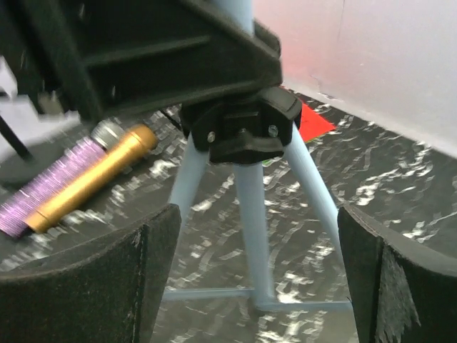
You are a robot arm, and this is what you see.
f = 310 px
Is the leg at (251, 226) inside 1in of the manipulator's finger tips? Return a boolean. false
